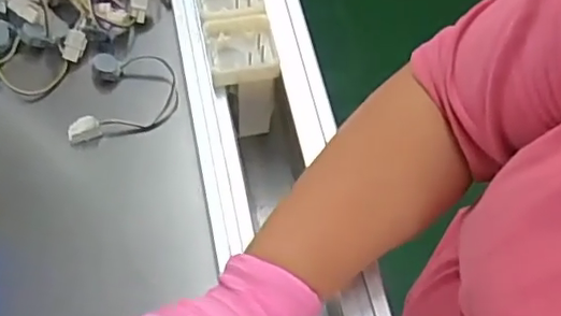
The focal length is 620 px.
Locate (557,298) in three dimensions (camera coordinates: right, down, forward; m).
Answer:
(0.107, 0.054, 0.235)

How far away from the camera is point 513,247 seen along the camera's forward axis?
0.26 meters

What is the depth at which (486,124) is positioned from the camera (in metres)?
0.31

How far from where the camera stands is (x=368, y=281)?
38.8cm

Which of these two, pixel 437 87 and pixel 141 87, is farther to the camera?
pixel 141 87

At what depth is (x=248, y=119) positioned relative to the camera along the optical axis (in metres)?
0.54

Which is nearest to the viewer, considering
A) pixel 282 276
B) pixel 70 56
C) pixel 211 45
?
pixel 282 276

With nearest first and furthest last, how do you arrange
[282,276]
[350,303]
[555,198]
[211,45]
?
[555,198] → [282,276] → [350,303] → [211,45]

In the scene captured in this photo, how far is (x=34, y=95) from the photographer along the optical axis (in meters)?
0.64

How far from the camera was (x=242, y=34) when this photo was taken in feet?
1.60

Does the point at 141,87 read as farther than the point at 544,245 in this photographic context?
Yes

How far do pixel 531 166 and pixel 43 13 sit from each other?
0.55 metres

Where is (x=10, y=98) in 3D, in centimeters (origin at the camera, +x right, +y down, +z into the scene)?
(-28.5, -6.3, 65.5)

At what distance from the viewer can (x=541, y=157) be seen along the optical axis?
263 millimetres

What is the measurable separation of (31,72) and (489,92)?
0.53 m

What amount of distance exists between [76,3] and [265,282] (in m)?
0.47

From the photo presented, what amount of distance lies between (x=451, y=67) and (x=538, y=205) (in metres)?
0.12

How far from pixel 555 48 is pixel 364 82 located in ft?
4.70

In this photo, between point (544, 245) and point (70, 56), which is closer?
point (544, 245)

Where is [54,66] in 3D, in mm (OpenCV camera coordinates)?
(-241, -98, 662)

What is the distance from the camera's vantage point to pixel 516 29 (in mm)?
282

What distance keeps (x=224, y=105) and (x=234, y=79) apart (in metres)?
0.02

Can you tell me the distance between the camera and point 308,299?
321mm
